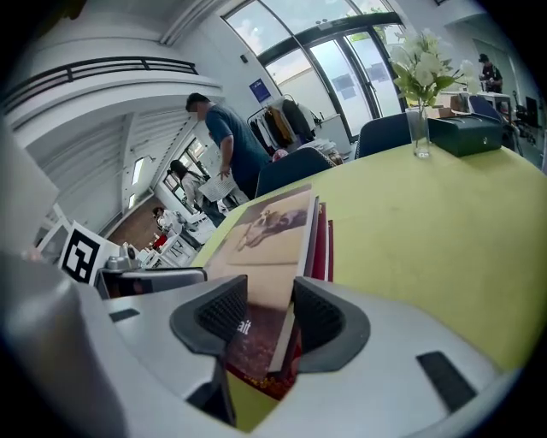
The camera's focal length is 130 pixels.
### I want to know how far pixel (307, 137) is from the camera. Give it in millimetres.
Roughly 2135 mm.

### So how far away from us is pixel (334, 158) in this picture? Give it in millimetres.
1588 mm, roughly.

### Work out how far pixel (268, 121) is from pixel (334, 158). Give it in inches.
~55.5 in

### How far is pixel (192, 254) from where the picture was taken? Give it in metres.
Somewhere near 3.061 m.

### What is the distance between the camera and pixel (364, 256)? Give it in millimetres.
163 mm from the camera.

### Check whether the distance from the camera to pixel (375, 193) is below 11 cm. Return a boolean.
false

